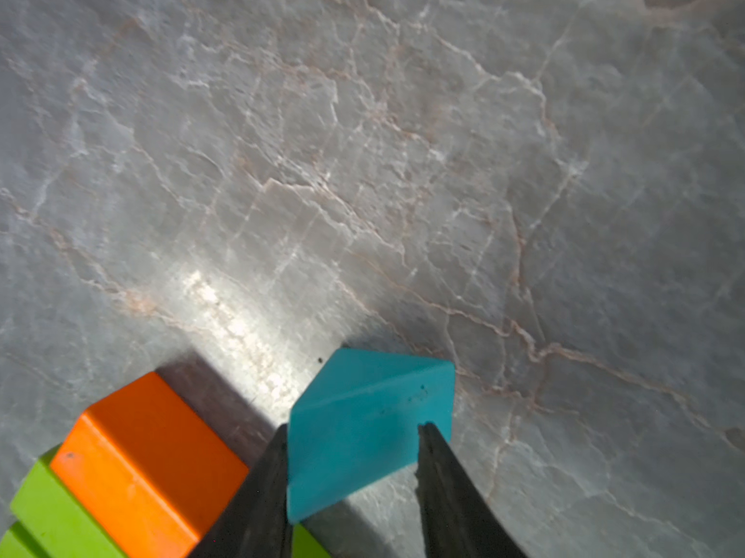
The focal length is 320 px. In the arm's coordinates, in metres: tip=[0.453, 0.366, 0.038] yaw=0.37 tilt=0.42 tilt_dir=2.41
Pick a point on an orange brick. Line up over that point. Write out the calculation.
Orange brick: at (144, 456)
Going straight down, the gripper lands at: (354, 445)
Error right in the picture ≈ -0.072 m
Error up in the picture ≈ -0.013 m
Picture right, in the arm's axes = (cos(yaw), sin(yaw)) = (cos(0.37), sin(0.37)) = (0.932, 0.362)
Picture up, in the arm's axes = (-sin(yaw), cos(yaw)) = (-0.362, 0.932)
Move = error right · picture right + error up · picture up = -0.072 · (0.932, 0.362) + (-0.013) · (-0.362, 0.932) = (-0.062, -0.038) m
Goal = tip + move = (0.453, 0.366) + (-0.062, -0.038) = (0.391, 0.328) m
Distance to move = √((-0.062)² + (-0.038)²) = 0.073 m
Already lined up (within 0.02 m)? 0.073 ≥ 0.02, so no
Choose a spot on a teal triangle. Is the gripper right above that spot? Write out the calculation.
Teal triangle: at (369, 395)
Going straight down, the gripper lands at: (354, 445)
Error right in the picture ≈ 0.005 m
Error up in the picture ≈ 0.016 m
Picture right, in the arm's axes = (cos(yaw), sin(yaw)) = (cos(0.37), sin(0.37)) = (0.932, 0.362)
Picture up, in the arm's axes = (-sin(yaw), cos(yaw)) = (-0.362, 0.932)
Move = error right · picture right + error up · picture up = 0.005 · (0.932, 0.362) + 0.016 · (-0.362, 0.932) = (-0.001, 0.017) m
Goal = tip + move = (0.453, 0.366) + (-0.001, 0.017) = (0.452, 0.383) m
Distance to move = √((-0.001)² + 0.017²) = 0.017 m
Lined up (within 0.02 m)? 0.017 < 0.02, so yes
